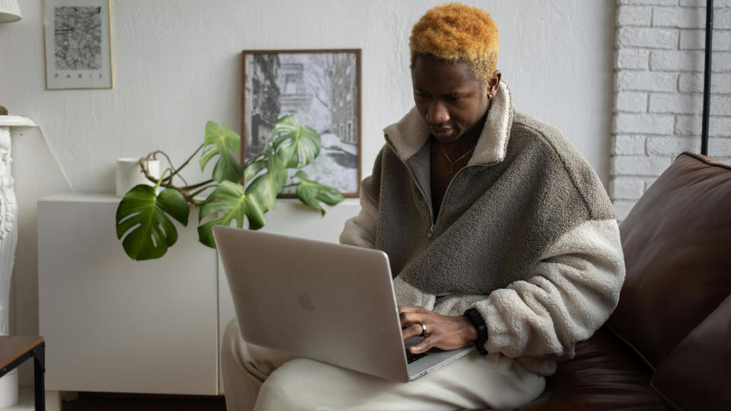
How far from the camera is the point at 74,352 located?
95.8 inches

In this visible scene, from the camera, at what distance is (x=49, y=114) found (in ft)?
8.48

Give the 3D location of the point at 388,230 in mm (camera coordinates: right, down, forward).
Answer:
(58, 64, 1645)

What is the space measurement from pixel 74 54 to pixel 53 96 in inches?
7.4

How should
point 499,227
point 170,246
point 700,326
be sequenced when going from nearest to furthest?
1. point 700,326
2. point 499,227
3. point 170,246

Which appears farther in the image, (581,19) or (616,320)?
(581,19)

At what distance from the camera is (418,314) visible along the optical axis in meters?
1.27

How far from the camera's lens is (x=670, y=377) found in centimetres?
108

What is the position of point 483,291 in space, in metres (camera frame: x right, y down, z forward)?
(0.26, 0.19, 1.46)

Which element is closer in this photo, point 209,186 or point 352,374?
point 352,374

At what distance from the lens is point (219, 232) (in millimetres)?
1266

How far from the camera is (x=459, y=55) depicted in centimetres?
136

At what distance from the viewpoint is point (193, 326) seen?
2430 millimetres

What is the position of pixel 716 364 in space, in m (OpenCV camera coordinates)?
(0.54, 0.24, 1.00)

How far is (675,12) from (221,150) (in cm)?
172

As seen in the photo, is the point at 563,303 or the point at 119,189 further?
the point at 119,189

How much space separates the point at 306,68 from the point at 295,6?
243 mm

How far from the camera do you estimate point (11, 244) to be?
2.48 meters

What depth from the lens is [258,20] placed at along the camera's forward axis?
8.27 feet

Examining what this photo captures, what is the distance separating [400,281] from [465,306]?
160 mm

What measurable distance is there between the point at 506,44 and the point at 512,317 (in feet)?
4.91

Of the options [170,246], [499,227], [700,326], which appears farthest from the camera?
[170,246]

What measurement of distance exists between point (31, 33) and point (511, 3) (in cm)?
185
